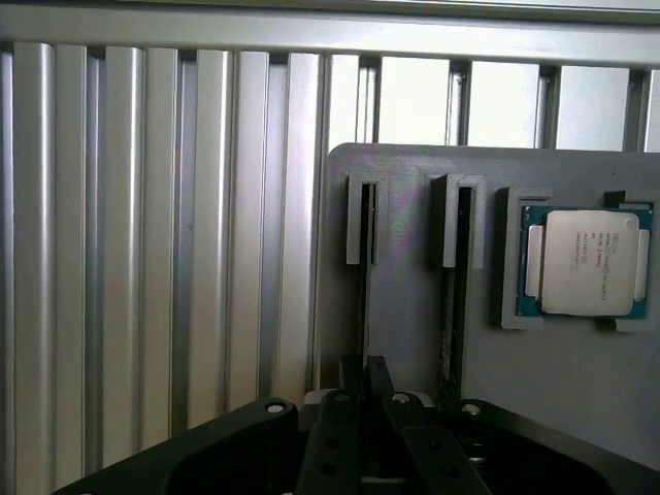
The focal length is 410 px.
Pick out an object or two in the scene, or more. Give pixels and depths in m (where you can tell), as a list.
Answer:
- ram (363, 300)
- CPU (583, 264): 0.159 m
- grey plastic holder (411, 310): 0.174 m

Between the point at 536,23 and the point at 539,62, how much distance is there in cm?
1.8

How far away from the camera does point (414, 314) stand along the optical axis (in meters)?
0.174

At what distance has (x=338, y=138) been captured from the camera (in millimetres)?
178

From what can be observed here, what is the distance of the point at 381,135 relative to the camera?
0.178 m

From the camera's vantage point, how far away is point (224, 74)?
0.584 ft

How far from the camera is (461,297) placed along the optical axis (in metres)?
0.157

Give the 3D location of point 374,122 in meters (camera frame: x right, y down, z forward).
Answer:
(0.020, -0.058, 0.180)

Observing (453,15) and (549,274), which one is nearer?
(549,274)

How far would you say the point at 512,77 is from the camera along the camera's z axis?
0.177m

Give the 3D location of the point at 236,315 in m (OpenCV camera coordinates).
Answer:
(-0.042, 0.028, 0.183)

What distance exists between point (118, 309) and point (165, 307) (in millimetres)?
22

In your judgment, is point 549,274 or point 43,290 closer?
point 549,274

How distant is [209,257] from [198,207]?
0.074 ft

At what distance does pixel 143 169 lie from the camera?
181mm

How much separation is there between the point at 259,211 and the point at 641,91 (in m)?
0.180

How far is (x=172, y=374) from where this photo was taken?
0.185 metres
